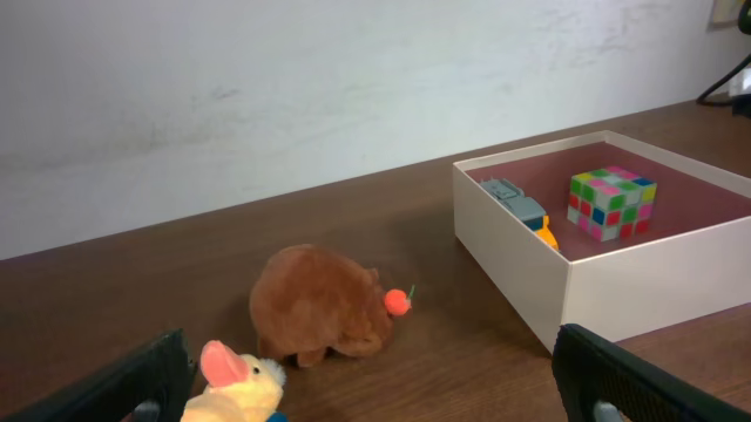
After turning the printed photo 360 degrees, which side of the cube at (x=610, y=202) is the yellow plush at (x=229, y=381) on, left or right?
Left
Sweeping your eyes left to right across the picture, which one do you see second, the yellow plush at (x=229, y=381) or the cube at (x=610, y=202)?
The cube
Does a band rising from the image's bottom edge touch the brown plush at (x=317, y=306) before it touches the cube at (x=610, y=202)?
Yes
Stretching a string straight from the camera to each, which of the yellow plush at (x=229, y=381) or the cube at (x=610, y=202) needs less string?
The yellow plush
If you set aside whichever of the cube at (x=610, y=202) and the yellow plush at (x=229, y=381) is farther from the camera, is the cube at (x=610, y=202) what remains?
No
To line up the gripper with the brown plush at (x=317, y=306), which way, left or right, should the brown plush at (x=317, y=306) be moved in the camera's view?
Right
